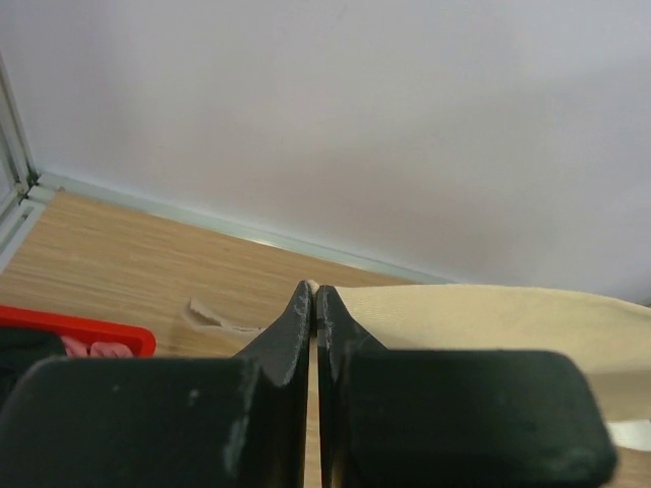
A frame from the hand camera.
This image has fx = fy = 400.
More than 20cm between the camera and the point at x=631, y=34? Yes
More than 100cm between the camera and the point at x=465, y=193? No
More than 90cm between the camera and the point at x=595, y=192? No
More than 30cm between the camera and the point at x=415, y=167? Yes
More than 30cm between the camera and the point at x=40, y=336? Yes
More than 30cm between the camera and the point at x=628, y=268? Yes
